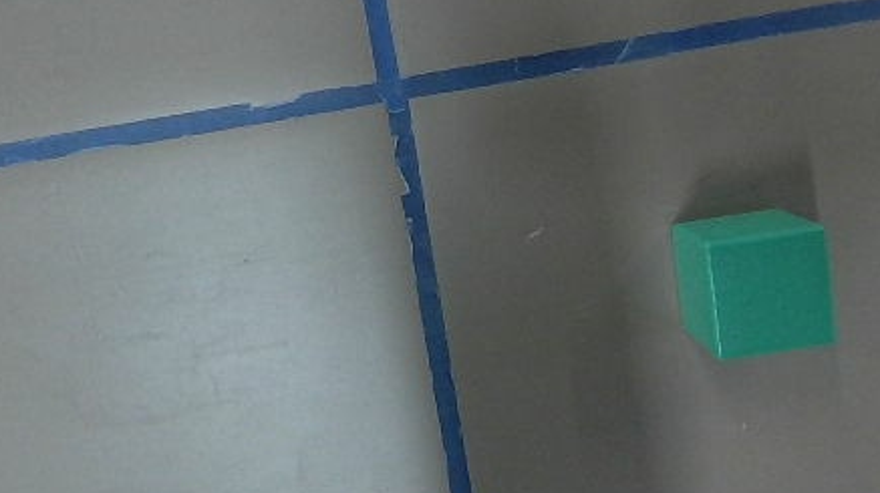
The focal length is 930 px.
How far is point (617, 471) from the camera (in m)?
0.431
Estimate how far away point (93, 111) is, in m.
0.406
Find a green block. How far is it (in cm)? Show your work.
Position in the image: (756, 292)
Edge pixels: (679, 294), (828, 273)
Size in pixels = √((828 - 679)² + (294 - 273)²) = 150 px
Real size ≈ 6.2 cm
Distance from the camera = focal length × real size / size in pixels = 930 × 6.2 / 150 = 38.4 cm
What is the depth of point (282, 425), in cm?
42.6
